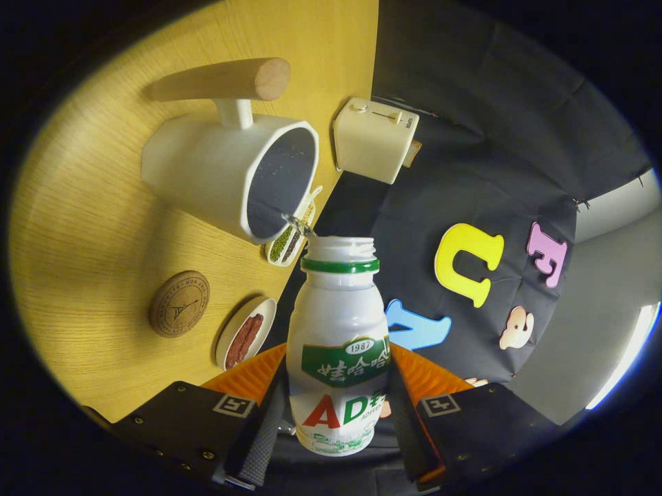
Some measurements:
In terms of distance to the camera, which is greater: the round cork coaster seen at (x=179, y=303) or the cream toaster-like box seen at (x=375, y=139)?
The cream toaster-like box

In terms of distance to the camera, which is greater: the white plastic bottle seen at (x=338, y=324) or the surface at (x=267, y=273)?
The surface at (x=267, y=273)

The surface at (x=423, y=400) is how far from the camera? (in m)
~0.063 metres

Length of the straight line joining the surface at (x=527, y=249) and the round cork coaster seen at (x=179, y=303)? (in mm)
~1035 millimetres

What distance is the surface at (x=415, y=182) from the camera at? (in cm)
~70.1 centimetres

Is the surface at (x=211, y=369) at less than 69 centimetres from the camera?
Yes

